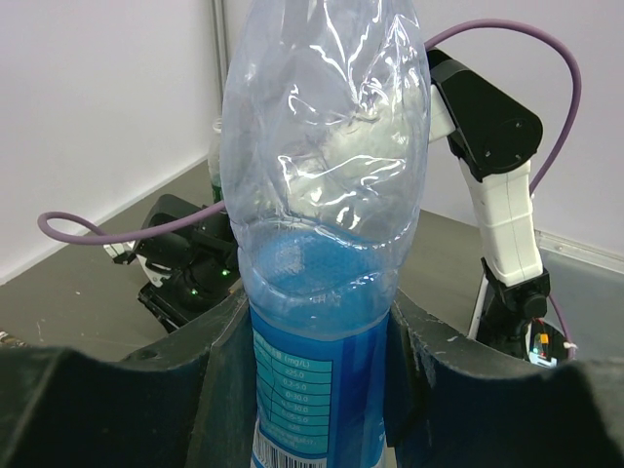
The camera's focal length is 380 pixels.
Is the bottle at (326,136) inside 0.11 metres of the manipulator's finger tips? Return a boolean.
True
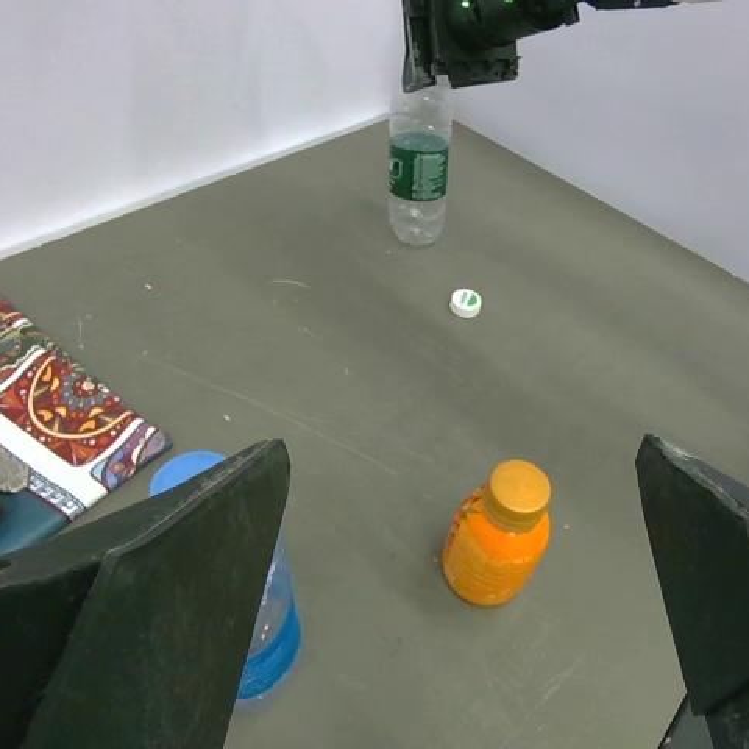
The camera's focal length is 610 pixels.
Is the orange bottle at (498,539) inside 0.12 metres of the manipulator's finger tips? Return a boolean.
False
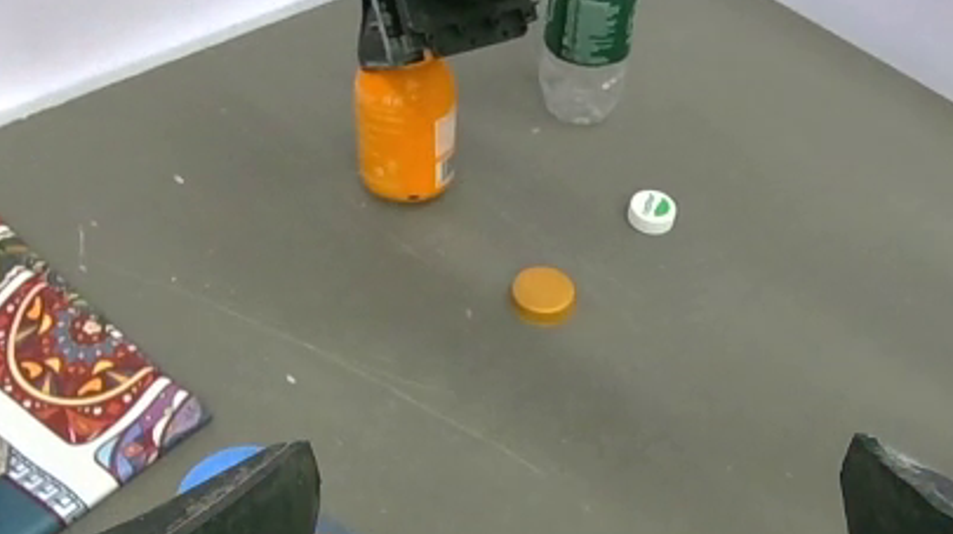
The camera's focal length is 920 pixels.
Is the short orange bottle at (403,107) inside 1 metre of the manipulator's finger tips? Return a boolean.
True
